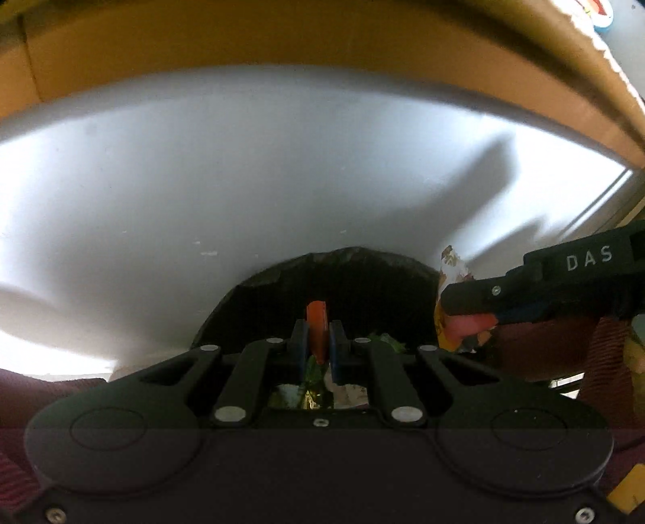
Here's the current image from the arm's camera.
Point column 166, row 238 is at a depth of 0.191 m.
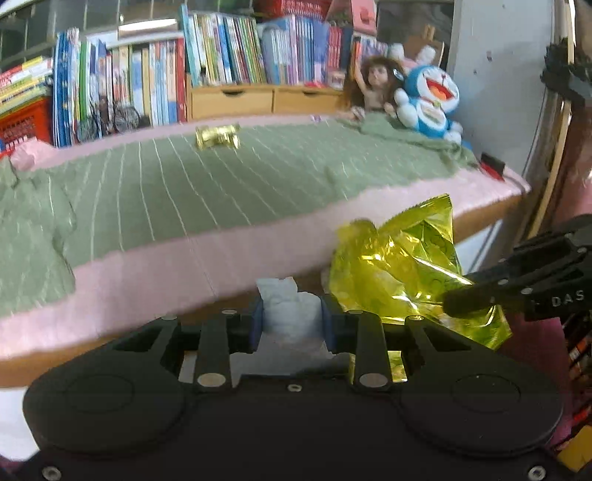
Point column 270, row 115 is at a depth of 0.691 m.
